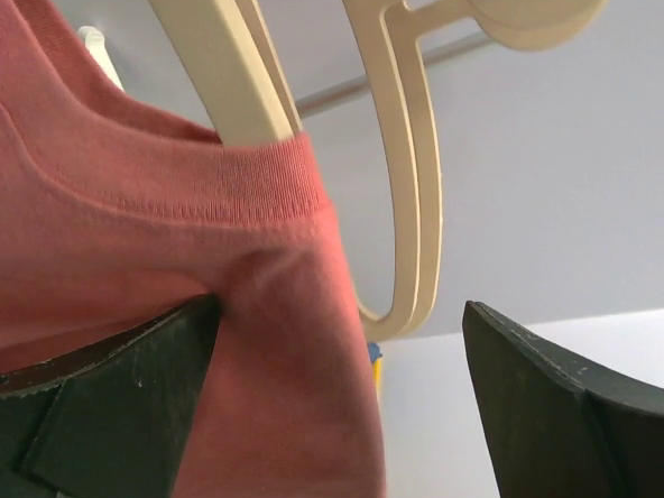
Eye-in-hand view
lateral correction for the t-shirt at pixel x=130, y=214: Left
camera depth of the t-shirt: 11.2 centimetres
